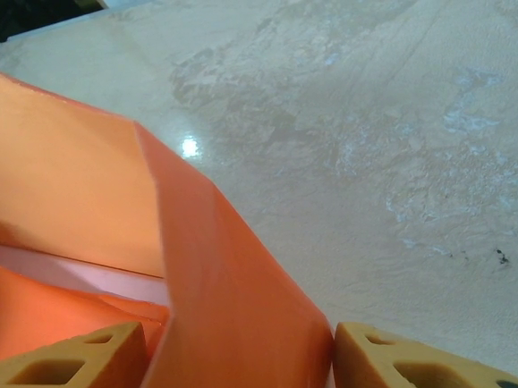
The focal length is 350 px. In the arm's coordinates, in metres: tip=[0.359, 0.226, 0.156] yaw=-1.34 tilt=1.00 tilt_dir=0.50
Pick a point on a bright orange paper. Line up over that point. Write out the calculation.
Bright orange paper: at (63, 178)
Where the gripper would land: (240, 339)
Offset right in the image ~ -0.042 m
Offset up in the image ~ 0.042 m
Image right, in the arm's axes = (cos(yaw), sin(yaw)) = (cos(-1.34), sin(-1.34)) = (0.229, -0.973)
Image up, in the arm's axes = (-sin(yaw), cos(yaw)) = (0.973, 0.229)
Move = offset right * image right + offset up * image up = -0.042 * (0.229, -0.973) + 0.042 * (0.973, 0.229) = (0.031, 0.050) m
Target = tip + move = (0.359, 0.226) + (0.031, 0.050) = (0.390, 0.276) m
Length of the move = sqrt(0.031**2 + 0.050**2) = 0.059 m
Lined up already (within 0.02 m)? 0.059 >= 0.02, so no
